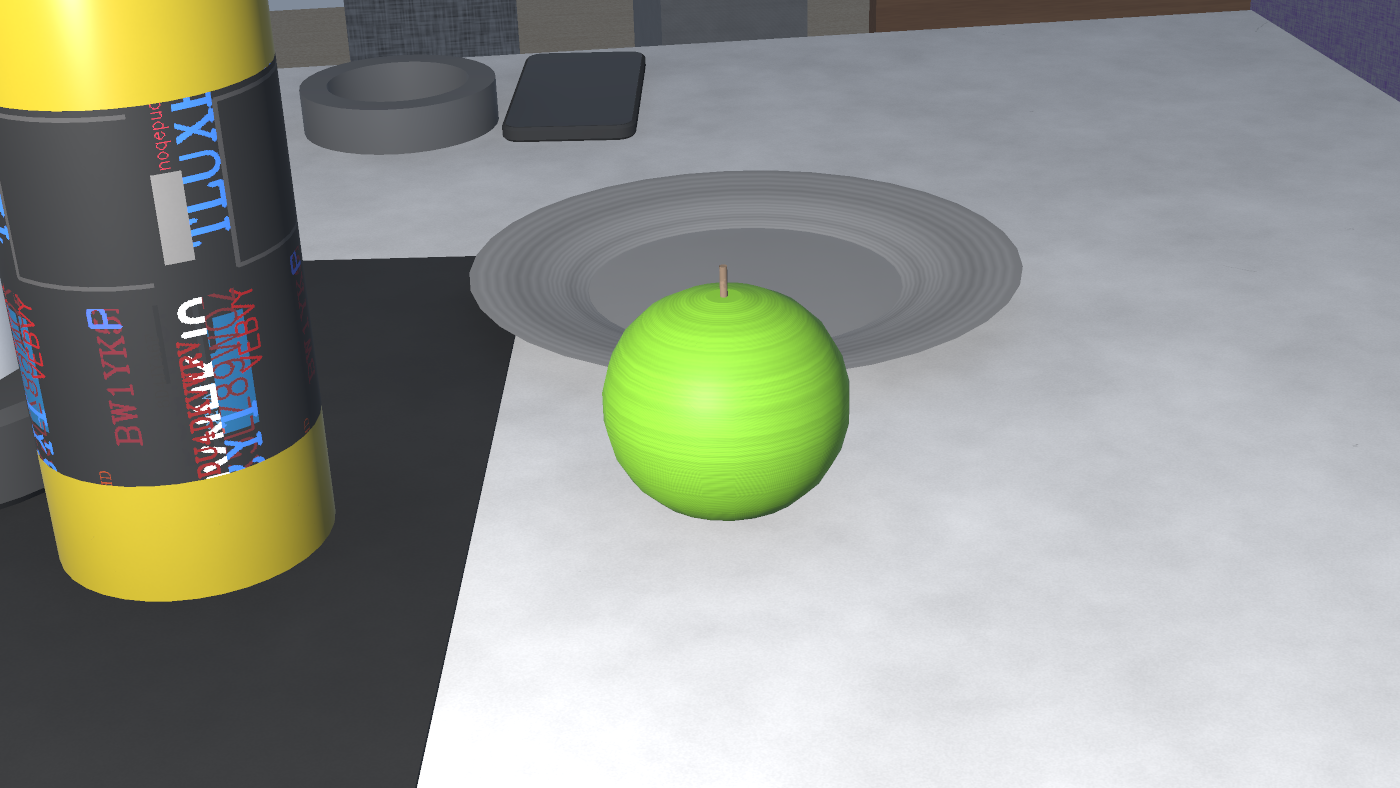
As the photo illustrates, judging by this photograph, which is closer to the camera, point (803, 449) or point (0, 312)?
point (803, 449)

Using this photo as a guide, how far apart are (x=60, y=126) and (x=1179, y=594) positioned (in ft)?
1.141

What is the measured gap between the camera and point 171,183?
506mm

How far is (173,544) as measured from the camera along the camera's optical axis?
55.1 centimetres

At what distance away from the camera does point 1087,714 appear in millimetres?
498

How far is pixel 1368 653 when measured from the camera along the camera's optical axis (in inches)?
20.46

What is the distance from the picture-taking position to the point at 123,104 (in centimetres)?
49.3

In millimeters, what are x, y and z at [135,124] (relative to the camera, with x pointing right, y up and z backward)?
(-153, 73, -496)

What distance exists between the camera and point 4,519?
608 millimetres

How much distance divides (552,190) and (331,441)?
0.272 m

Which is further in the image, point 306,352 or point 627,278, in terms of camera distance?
point 627,278

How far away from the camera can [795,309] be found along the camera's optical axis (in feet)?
1.901

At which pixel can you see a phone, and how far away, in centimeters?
(576, 97), 100.3 centimeters

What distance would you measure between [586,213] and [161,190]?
0.331 meters

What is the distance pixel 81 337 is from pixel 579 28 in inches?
173.59

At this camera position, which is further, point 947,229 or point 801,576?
point 947,229

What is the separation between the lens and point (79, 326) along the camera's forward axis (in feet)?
1.708

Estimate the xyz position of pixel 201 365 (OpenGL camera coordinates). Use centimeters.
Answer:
(-14.5, 0.8, -53.1)
